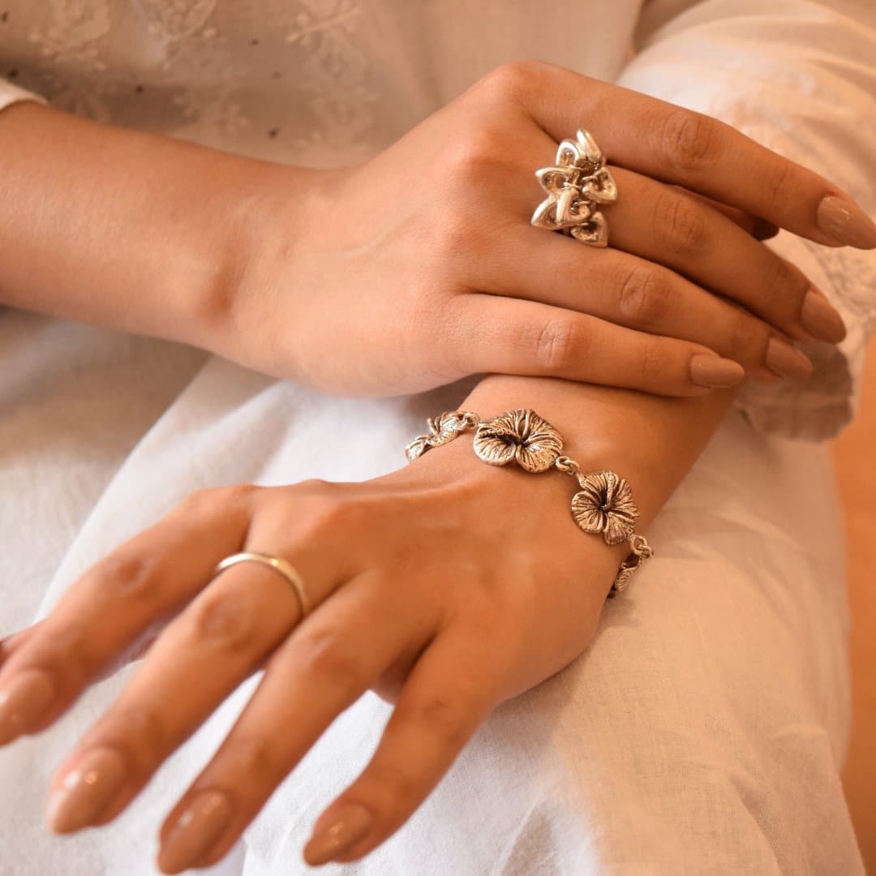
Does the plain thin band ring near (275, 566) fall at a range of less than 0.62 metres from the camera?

Yes

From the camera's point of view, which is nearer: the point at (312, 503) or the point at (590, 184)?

Pretty sure it's the point at (312, 503).

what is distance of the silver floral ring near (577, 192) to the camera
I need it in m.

0.366 metres.

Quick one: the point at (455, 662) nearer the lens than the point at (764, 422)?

Yes

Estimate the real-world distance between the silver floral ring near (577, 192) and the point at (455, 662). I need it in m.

Approximately 0.137 metres.

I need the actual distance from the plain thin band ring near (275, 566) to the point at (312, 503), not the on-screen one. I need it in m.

That's roughly 0.019 metres.

